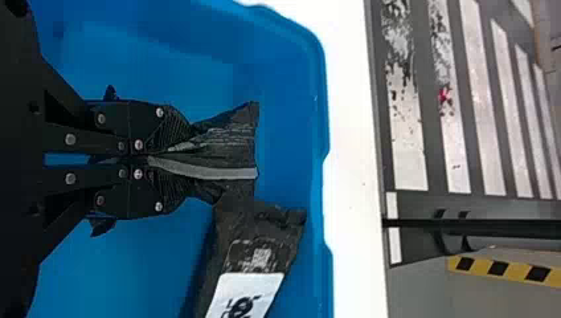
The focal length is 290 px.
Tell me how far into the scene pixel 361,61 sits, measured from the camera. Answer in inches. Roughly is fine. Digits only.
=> 18
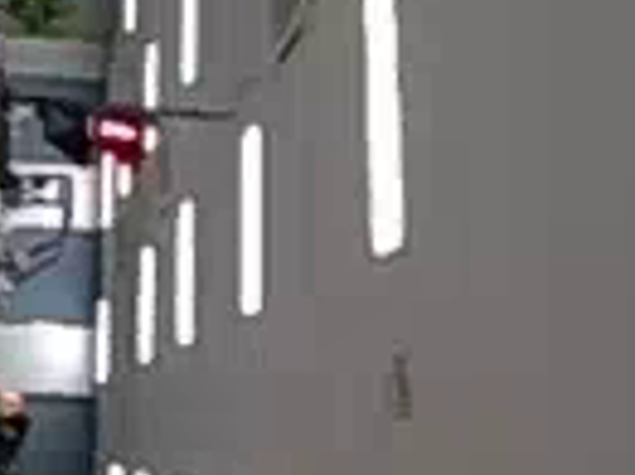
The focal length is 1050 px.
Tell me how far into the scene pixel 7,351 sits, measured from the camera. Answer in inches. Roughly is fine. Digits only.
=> 520
